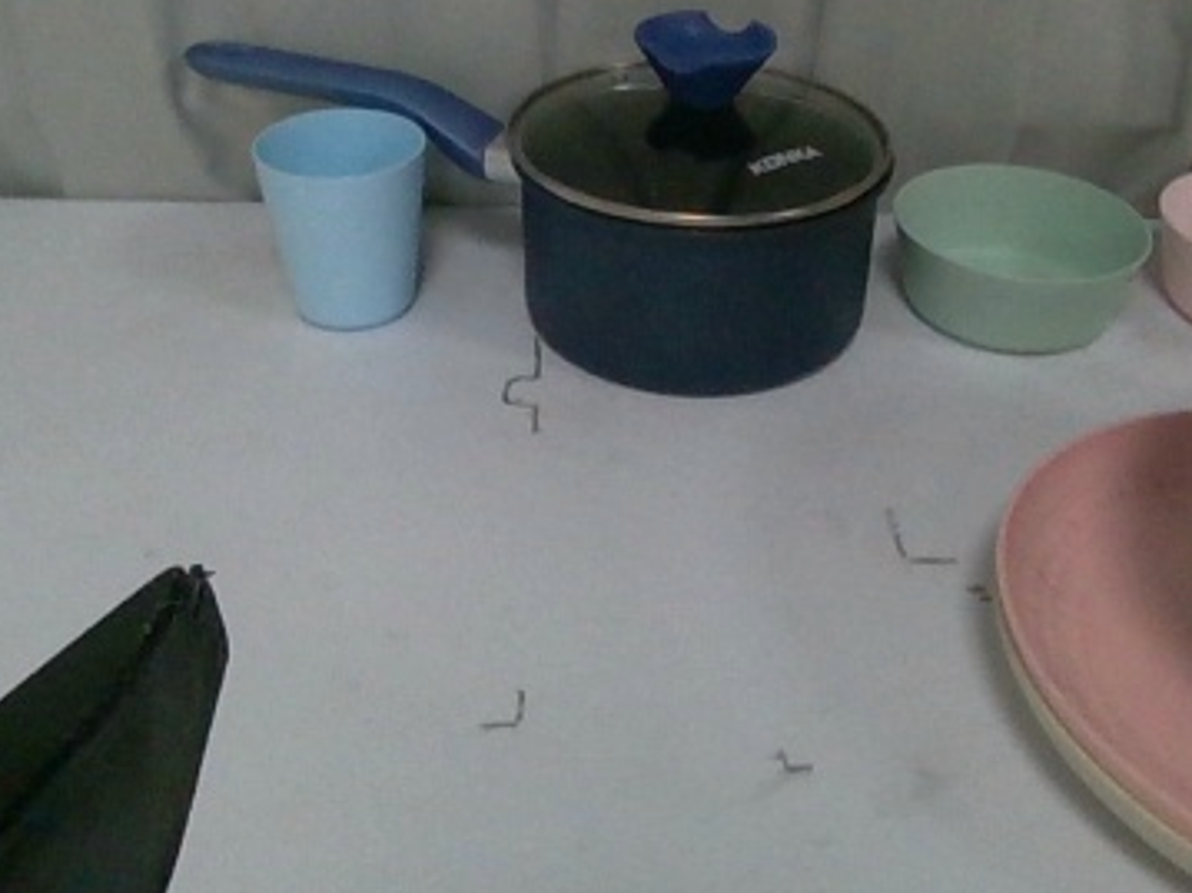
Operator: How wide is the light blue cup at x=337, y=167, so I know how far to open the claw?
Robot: 6.4 centimeters
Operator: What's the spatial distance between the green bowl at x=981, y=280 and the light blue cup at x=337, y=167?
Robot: 29.8 centimeters
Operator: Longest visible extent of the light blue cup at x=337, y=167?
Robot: 10.0 centimeters
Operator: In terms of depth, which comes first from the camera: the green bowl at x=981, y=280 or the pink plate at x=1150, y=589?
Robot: the pink plate
